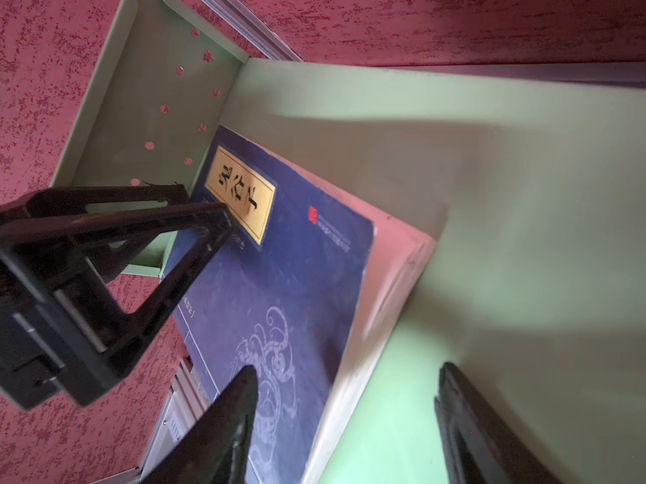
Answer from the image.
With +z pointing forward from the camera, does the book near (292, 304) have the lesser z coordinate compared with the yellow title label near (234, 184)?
yes
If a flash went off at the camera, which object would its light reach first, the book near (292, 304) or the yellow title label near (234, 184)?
the book
